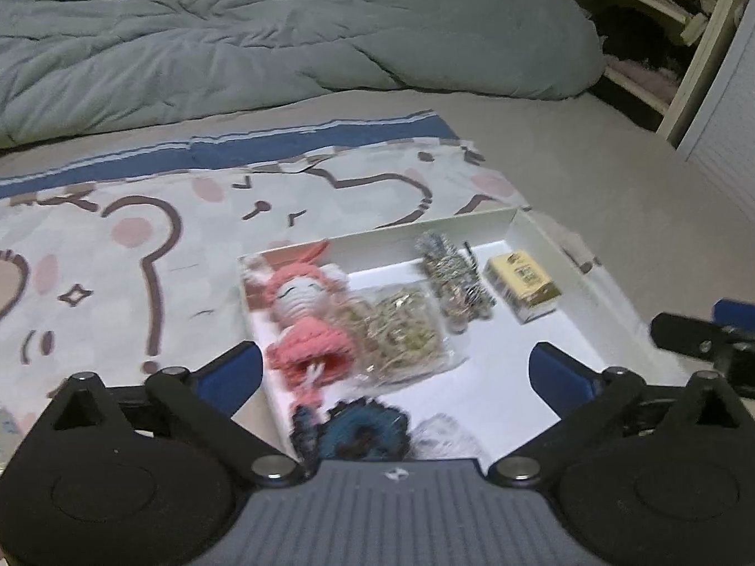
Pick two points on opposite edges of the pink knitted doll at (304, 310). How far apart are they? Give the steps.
Actual size ≈ 10.1 cm
Edges: (292, 262), (323, 385)
Size in pixels = √((323 - 292)² + (385 - 262)²) = 127 px
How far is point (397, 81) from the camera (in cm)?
76.0
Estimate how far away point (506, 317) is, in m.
0.400
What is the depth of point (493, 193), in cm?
54.3
